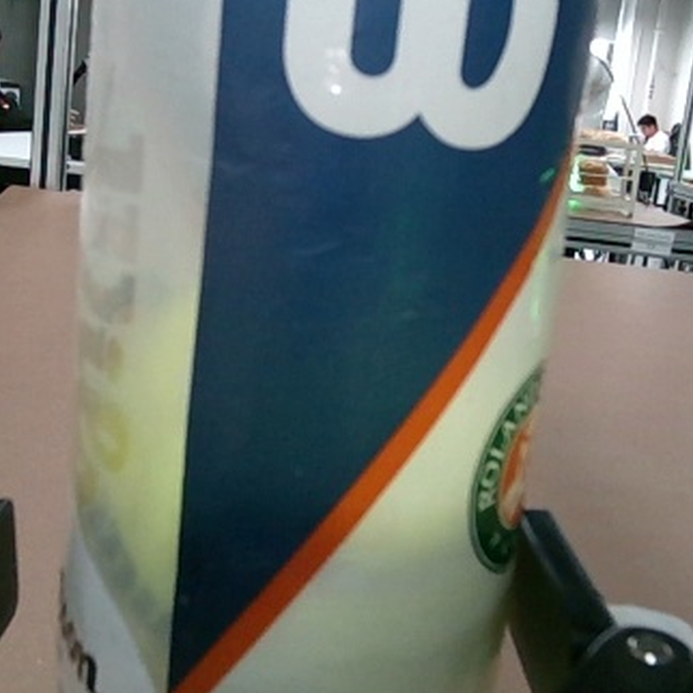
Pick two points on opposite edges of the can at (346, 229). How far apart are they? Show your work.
True size ≈ 6.5 cm
Opposite edges: (80, 216), (559, 241)
Apparent size = √((559 - 80)² + (241 - 216)²) = 480 px
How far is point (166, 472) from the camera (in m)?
0.107
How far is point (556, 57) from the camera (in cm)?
10.3
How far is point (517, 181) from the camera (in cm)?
10.4
